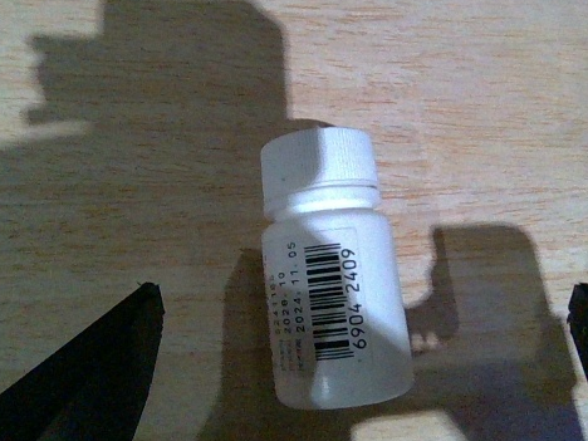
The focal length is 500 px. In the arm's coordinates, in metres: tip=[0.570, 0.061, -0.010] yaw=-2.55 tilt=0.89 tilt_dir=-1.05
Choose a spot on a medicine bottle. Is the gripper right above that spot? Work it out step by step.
Medicine bottle: pixel (332, 272)
Spot straight below the gripper: (361, 302)
Gap right in the image ≈ -0.007 m
Gap up in the image ≈ 0.004 m
Image right, in the arm's axes = (cos(yaw), sin(yaw)) = (cos(-2.55), sin(-2.55)) = (-0.830, -0.558)
Image up, in the arm's axes = (-sin(yaw), cos(yaw)) = (0.558, -0.830)
Move = gap right × image right + gap up × image up = -0.007 × (-0.830, -0.558) + 0.004 × (0.558, -0.830) = (0.008, 0.001) m
Goal = tip + move = (0.570, 0.061) + (0.008, 0.001) = (0.578, 0.062) m
Length of the move = √(0.008² + 0.001²) = 0.008 m
Lined up (within 0.02 m)? 0.008 < 0.02, so yes
